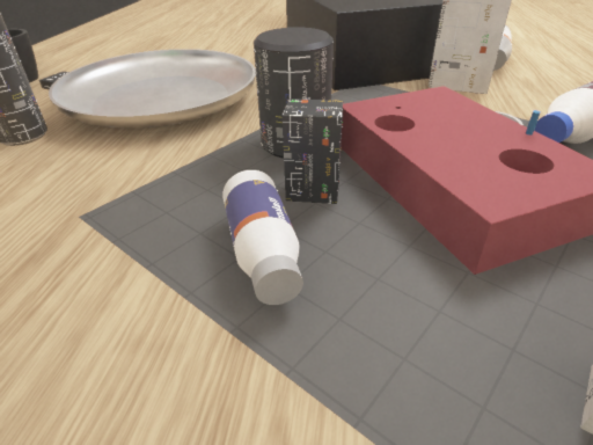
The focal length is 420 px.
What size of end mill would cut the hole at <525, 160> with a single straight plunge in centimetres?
4
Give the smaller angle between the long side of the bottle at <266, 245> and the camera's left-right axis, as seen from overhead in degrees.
75
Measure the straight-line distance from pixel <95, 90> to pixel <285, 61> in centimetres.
34
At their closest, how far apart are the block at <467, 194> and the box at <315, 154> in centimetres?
3
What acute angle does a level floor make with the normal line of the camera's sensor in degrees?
37
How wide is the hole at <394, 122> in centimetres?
4
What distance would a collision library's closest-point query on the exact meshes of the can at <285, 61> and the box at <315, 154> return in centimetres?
4
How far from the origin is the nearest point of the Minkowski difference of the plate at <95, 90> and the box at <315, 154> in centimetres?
15
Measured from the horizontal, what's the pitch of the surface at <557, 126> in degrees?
89
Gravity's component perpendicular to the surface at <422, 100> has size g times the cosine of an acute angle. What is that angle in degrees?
0
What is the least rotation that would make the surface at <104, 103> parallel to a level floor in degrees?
0
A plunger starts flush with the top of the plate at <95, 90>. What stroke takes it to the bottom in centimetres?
3
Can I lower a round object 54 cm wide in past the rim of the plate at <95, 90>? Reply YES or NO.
NO.
